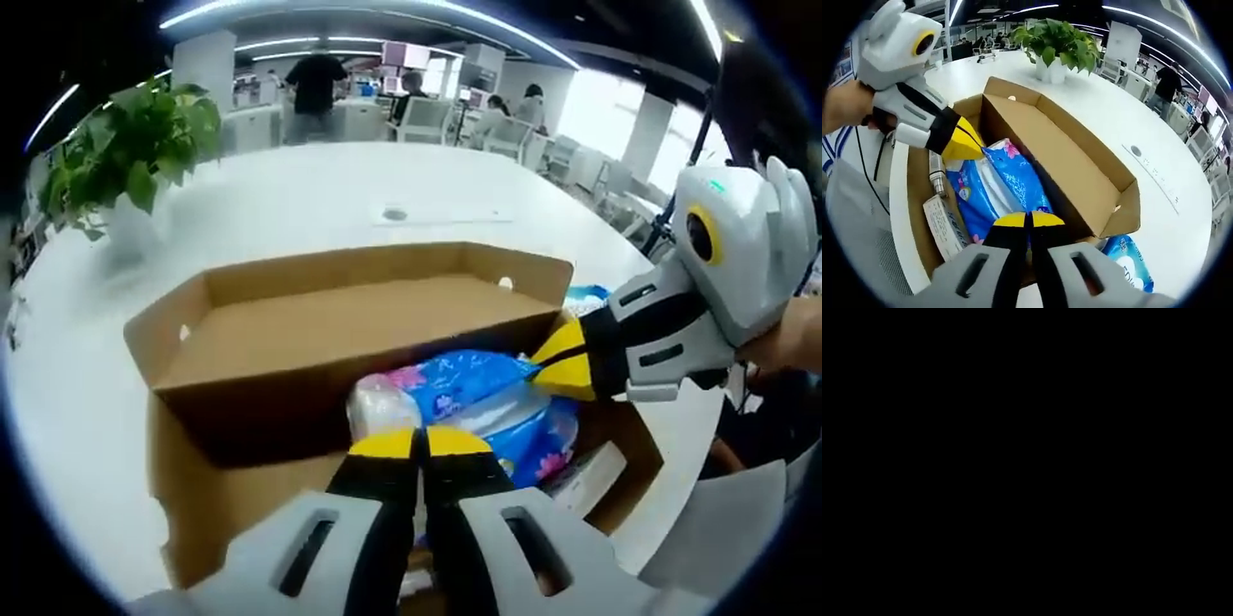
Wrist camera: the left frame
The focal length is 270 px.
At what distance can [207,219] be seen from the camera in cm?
36.0

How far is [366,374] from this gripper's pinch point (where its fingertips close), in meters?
0.039

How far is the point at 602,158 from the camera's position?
346.6cm

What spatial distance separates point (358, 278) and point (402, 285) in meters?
0.047

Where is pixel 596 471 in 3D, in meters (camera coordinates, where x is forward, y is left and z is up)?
(0.126, -0.116, -0.110)

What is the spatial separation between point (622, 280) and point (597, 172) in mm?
4783

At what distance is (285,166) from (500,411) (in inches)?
28.14

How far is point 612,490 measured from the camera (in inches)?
4.90

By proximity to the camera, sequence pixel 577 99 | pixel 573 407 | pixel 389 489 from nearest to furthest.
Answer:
1. pixel 389 489
2. pixel 573 407
3. pixel 577 99

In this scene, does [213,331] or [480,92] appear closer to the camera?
[213,331]

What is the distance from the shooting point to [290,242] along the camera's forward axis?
342mm

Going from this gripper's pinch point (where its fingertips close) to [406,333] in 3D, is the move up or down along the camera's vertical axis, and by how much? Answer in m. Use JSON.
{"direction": "up", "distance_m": 0.033}

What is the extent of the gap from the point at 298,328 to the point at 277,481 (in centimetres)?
11.7

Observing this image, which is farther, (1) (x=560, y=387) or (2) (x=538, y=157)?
(2) (x=538, y=157)

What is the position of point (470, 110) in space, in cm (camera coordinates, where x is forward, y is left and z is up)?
(294.9, -67.6, 266.3)

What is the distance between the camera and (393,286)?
276 millimetres

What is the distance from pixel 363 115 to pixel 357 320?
9.658 ft

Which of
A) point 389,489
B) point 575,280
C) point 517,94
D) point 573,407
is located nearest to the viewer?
point 389,489

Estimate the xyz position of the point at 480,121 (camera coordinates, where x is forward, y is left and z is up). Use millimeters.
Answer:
(2442, -661, 2032)

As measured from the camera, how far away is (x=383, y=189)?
51.4 centimetres

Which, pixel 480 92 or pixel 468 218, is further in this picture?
pixel 480 92

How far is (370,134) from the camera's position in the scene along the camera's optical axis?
8.089 feet

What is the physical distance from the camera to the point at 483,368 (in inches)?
5.95

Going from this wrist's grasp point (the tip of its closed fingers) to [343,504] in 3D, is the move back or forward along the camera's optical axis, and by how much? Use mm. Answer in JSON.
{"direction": "back", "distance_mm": 74}

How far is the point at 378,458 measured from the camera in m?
0.077

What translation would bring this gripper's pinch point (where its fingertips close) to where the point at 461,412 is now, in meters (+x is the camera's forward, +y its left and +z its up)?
(0.007, -0.024, -0.005)

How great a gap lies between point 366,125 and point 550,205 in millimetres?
2561
